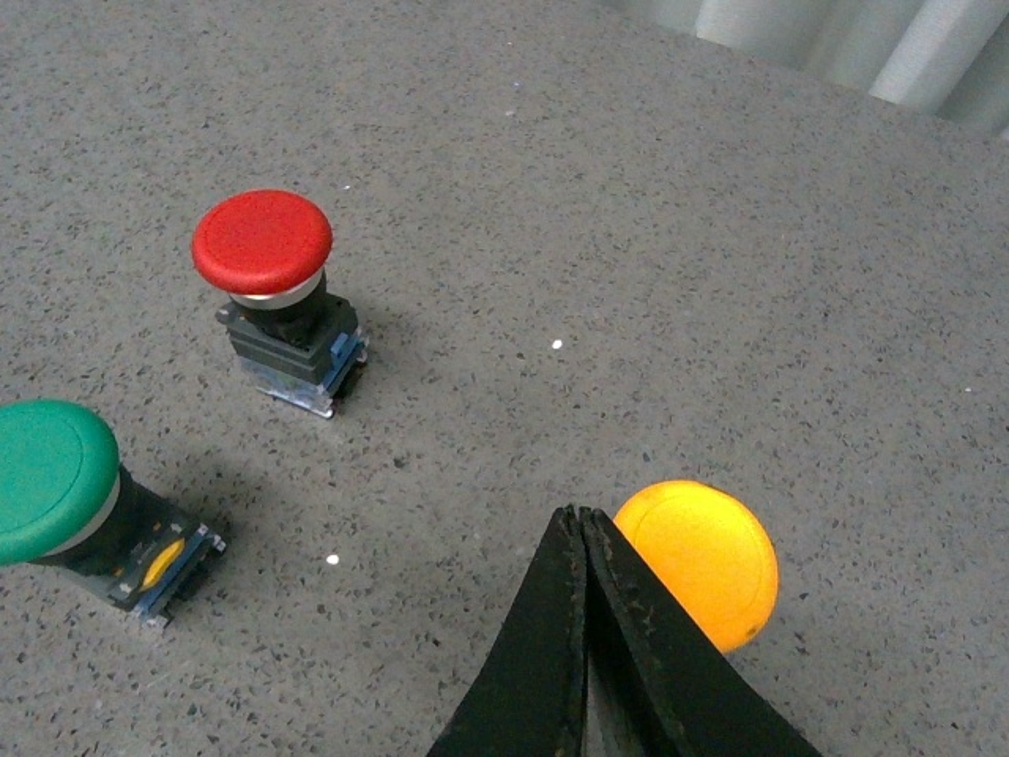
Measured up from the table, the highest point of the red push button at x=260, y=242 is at 7.9 centimetres.
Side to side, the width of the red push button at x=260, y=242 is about 3.8 centimetres.
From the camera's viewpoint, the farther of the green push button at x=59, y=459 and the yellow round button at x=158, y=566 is the yellow round button.
